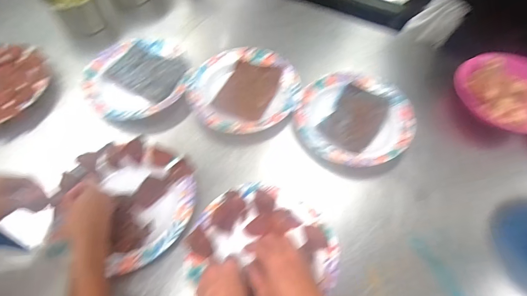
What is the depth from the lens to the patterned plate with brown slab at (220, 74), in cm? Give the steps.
Edge pixels: (186, 89), (301, 89)
Actual size parallel to the image plane ≈ 27.2 cm
Apparent size = 301 - 186 = 115 px
Focal length ≈ 300 px
Depth = focal length · actual size / apparent size = 300 · 27.2 / 115 = 71.0 cm
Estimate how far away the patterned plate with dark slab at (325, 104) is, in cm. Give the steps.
Edge pixels: (293, 118), (415, 118)
Actual size parallel to the image plane ≈ 27.2 cm
Apparent size = 415 - 293 = 122 px
Depth = focal length · actual size / apparent size = 300 · 27.2 / 122 = 66.9 cm
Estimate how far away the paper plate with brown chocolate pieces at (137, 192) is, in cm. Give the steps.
Edge pixels: (174, 152), (107, 277)
Actual size parallel to the image plane ≈ 26.4 cm
Apparent size = √((174 - 107)² + (277 - 152)²) = 142 px
Depth = focal length · actual size / apparent size = 300 · 26.4 / 142 = 55.8 cm
